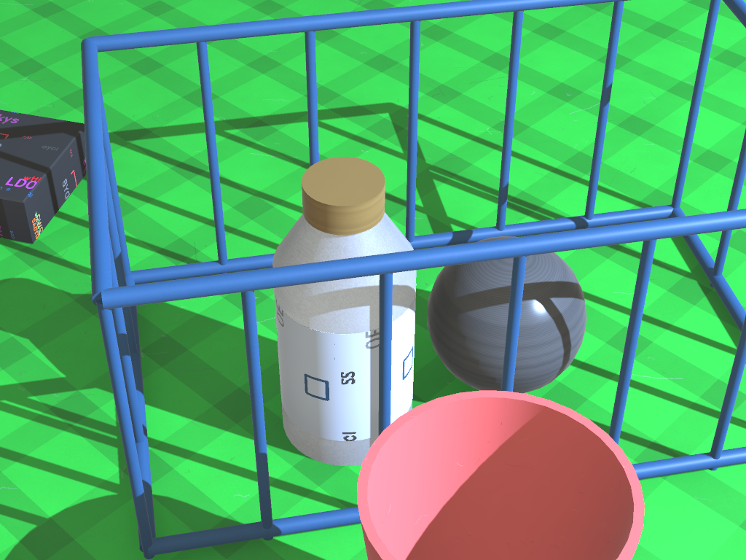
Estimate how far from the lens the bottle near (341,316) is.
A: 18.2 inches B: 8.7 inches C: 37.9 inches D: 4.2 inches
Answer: A
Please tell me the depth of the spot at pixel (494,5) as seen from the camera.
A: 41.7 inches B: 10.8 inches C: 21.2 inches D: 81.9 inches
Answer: C
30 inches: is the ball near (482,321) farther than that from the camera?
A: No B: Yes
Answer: A
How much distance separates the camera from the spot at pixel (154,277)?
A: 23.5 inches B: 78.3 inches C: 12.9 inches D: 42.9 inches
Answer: A
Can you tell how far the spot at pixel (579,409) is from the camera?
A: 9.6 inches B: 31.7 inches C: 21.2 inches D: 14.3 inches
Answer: C
